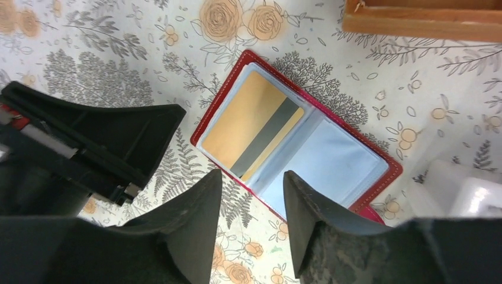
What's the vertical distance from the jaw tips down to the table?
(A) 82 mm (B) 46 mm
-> (A) 82 mm
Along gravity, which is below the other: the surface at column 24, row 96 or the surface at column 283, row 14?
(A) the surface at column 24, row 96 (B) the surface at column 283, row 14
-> (B) the surface at column 283, row 14
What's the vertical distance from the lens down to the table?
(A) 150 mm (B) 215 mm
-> (B) 215 mm
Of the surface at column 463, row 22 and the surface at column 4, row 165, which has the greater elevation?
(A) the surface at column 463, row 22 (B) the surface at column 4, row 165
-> (B) the surface at column 4, row 165
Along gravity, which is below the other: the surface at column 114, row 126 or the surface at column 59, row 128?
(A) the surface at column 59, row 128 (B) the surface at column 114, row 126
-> (B) the surface at column 114, row 126
